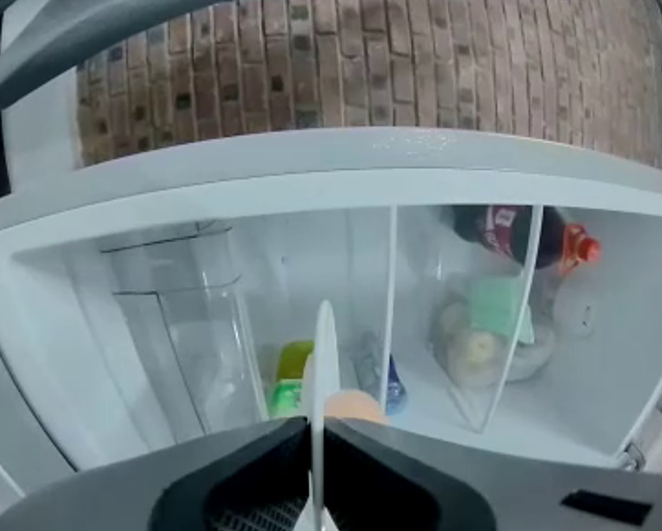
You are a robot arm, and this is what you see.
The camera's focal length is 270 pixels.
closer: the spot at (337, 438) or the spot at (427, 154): spot at (337, 438)
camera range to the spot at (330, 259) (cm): 59
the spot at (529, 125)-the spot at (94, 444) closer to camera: spot at (94, 444)
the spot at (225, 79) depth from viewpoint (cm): 55
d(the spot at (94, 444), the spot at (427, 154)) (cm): 35
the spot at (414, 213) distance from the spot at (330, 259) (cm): 20
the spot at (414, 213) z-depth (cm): 57
